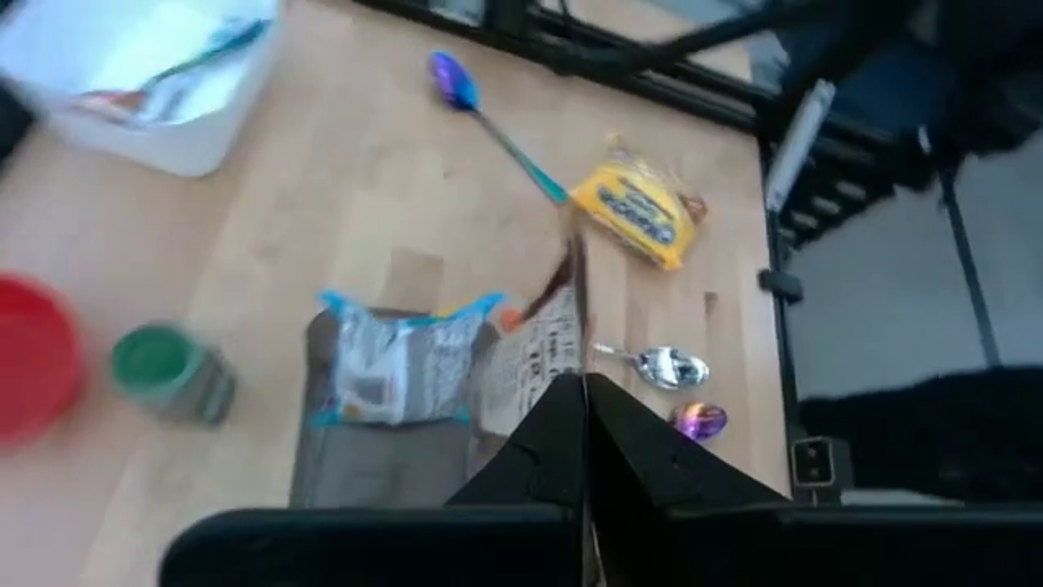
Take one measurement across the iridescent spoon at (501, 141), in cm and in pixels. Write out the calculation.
Real size ≈ 18.5 cm
Edges: (430, 56), (545, 194)
Size in the image = √((545 − 430)² + (194 − 56)²) = 180 px
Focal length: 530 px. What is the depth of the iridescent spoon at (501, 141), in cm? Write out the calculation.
Depth = focal length × real size / size in the image = 530 × 18.5 / 180 = 54.5 cm
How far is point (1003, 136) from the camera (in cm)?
64.6
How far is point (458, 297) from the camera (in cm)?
48.1
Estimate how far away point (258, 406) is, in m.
0.397
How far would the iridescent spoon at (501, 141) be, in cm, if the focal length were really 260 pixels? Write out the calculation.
Depth = focal length × real size / size in the image = 260 × 18.5 / 180 = 26.7 cm
